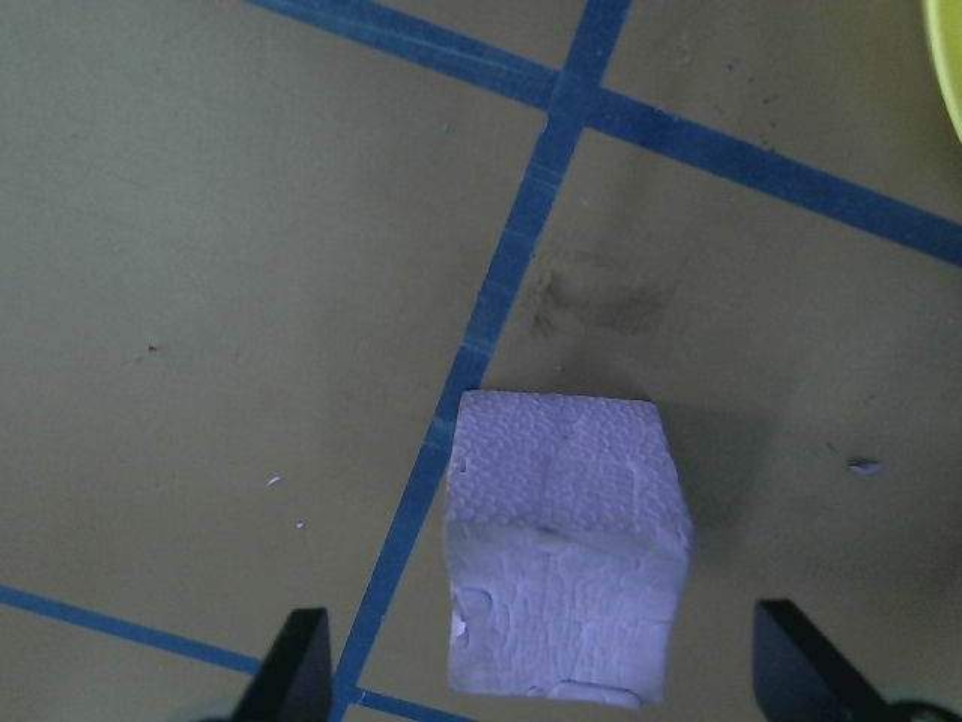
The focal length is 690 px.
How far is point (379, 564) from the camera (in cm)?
24.6
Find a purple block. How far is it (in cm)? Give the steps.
Location: (565, 540)
Edge pixels: (443, 540), (689, 559)
Apparent size = √((689 - 443)² + (559 - 540)²) = 247 px
Physical size ≈ 5.7 cm
Depth = focal length · physical size / apparent size = 690 · 5.7 / 247 = 15.9 cm
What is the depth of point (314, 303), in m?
0.201
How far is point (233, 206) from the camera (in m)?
0.189
